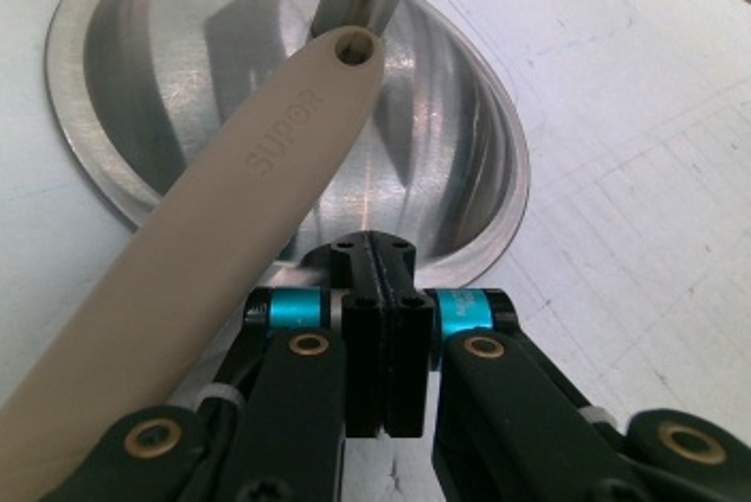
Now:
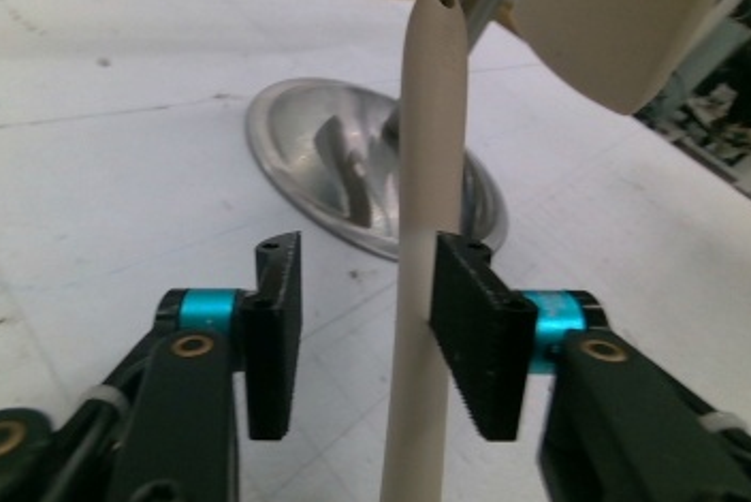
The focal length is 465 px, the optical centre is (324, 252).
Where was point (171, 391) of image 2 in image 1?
on the gripper
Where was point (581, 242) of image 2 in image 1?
[656, 252]
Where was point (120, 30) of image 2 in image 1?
out of view
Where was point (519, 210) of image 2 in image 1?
[557, 188]
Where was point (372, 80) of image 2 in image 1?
out of view
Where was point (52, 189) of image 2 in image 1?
out of view
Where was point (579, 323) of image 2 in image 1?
on the gripper
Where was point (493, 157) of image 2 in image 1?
[540, 87]
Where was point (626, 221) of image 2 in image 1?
[748, 209]
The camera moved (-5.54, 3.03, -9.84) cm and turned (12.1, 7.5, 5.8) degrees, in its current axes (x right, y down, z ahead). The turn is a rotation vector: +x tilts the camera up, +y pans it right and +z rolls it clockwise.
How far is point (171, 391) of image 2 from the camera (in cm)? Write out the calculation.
In image 1: it moves with the camera, so can't triangulate
Depth: about 5.7 cm
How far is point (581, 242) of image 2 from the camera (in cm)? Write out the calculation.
In image 1: (656, 252)
Lens distortion: small
Corrected for the turn = (656, 252) rotated by (-12.1, -7.5, -5.8) degrees = (579, 319)
Shift in y = 319 - 242 = 77 px
Pixels from centre = 319 - 252 = 67 px
Depth = (focal length * move down - pixels from centre * move ahead) / shift = (465 * 3.03 - 67 * (-9.84)) / 77 = (1408.95 - (-659.28)) / 77 = 2068.23 / 77 = 26.9 cm
